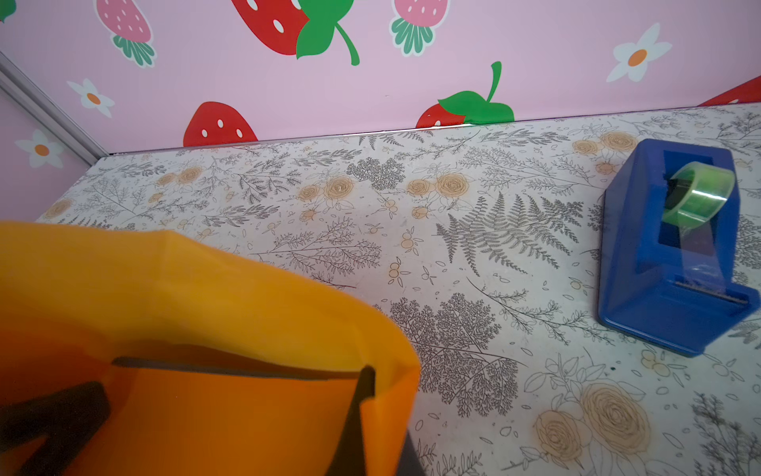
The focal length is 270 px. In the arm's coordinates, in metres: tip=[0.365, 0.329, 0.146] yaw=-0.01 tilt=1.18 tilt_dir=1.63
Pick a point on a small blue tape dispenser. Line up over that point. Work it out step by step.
Small blue tape dispenser: pixel (670, 298)
Where the gripper would land: (405, 430)
Error right in the picture ~ 0.178 m
Error up in the picture ~ 0.056 m
Picture right, in the arm's axes = (cos(yaw), sin(yaw)) = (cos(-0.01), sin(-0.01)) = (1.000, -0.010)
Picture up, in the arm's axes = (-sin(yaw), cos(yaw)) = (0.010, 1.000)
Move = error right * picture right + error up * picture up = 0.178 * (1.000, -0.010) + 0.056 * (0.010, 1.000) = (0.179, 0.054) m
Target = tip + move = (0.365, 0.329) + (0.179, 0.054) = (0.544, 0.383) m
Length of the move = sqrt(0.179**2 + 0.054**2) = 0.187 m
Lined up before the move (within 0.02 m)? 0.187 >= 0.02, so no
